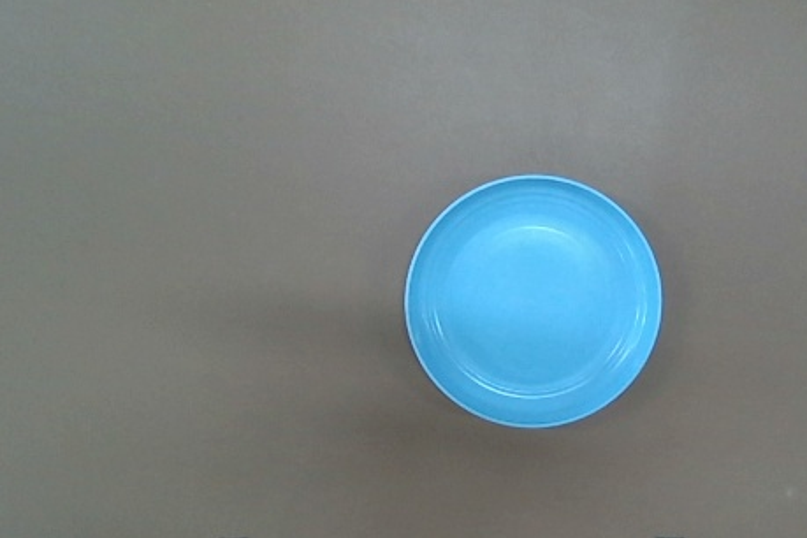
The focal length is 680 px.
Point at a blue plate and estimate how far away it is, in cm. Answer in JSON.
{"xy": [533, 280], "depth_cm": 53.8}
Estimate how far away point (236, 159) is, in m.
0.526
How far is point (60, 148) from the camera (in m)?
0.525
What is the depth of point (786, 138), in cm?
52.5
